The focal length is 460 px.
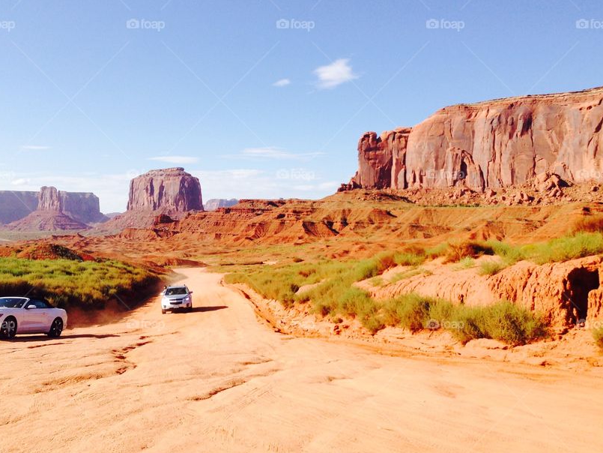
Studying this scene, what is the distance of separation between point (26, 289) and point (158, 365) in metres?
15.6

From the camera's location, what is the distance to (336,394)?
25.2 ft

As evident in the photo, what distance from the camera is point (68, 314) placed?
829 inches

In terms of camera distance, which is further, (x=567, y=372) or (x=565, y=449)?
(x=567, y=372)

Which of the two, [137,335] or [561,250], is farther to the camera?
[137,335]

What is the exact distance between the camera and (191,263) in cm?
7664

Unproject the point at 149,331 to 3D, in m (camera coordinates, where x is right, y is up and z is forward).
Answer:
(-5.56, -3.85, 16.67)

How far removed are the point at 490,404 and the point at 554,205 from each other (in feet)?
279

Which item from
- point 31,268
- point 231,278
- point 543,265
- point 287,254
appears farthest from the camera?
point 287,254

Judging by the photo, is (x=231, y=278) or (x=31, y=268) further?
(x=231, y=278)

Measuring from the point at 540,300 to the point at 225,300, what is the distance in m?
18.4

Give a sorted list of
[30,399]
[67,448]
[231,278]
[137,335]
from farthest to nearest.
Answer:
[231,278] > [137,335] > [30,399] > [67,448]

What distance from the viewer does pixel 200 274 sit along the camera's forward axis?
181 feet

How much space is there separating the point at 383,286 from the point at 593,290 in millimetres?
7557

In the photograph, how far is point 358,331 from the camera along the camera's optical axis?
15.5 m

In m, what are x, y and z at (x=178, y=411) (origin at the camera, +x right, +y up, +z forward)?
(-1.66, -2.50, 6.20)

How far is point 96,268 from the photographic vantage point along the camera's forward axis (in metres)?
34.5

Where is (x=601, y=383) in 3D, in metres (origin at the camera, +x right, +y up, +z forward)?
(5.40, -2.83, 8.61)

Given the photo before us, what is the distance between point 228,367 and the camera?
946 centimetres

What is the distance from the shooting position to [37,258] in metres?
44.2

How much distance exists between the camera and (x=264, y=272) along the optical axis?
37.9 meters

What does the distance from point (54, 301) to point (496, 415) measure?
66.9 feet

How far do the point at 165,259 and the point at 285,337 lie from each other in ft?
219
